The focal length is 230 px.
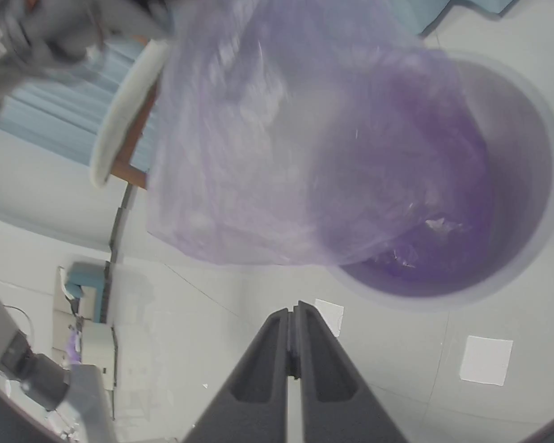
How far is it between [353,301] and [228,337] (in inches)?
17.02

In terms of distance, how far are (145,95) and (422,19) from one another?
0.581m

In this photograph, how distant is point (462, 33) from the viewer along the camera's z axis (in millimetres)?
297

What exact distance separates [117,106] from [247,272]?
536 mm

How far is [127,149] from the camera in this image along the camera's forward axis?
334 mm

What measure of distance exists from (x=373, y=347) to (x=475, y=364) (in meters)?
0.174

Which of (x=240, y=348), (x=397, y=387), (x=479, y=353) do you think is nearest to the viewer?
(x=479, y=353)

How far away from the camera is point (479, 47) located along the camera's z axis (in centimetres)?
27.2

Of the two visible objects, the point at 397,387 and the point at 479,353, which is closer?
the point at 479,353

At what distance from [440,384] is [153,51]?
70.0cm

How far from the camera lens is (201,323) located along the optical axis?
2.642ft

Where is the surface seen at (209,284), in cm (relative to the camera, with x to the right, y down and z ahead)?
(-24.8, 23.4, 82.8)

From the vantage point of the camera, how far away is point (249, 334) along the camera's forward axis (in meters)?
0.611

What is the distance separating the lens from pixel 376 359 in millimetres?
355

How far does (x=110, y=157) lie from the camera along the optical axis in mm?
309

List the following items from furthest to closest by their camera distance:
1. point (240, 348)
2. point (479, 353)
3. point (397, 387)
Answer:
point (240, 348), point (397, 387), point (479, 353)

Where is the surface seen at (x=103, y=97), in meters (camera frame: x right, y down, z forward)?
(-0.938, -0.619, 0.949)

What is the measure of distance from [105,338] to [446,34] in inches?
126.19

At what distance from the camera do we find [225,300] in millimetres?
738

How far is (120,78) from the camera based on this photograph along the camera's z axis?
783 mm

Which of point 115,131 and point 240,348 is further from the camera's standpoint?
point 240,348

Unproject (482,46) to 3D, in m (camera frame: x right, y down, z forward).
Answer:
(0.410, -0.339, 0.266)

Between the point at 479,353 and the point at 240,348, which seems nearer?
the point at 479,353
